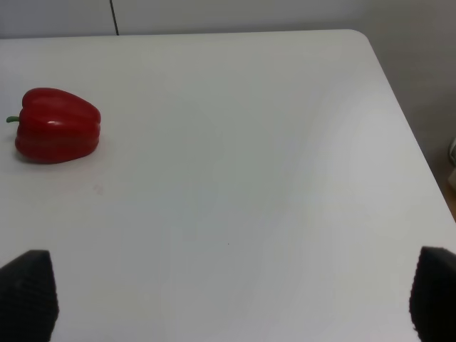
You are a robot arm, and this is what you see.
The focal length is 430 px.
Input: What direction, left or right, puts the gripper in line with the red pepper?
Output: From what I can see, left.
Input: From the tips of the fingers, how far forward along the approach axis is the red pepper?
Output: That'd be 0.339 m.
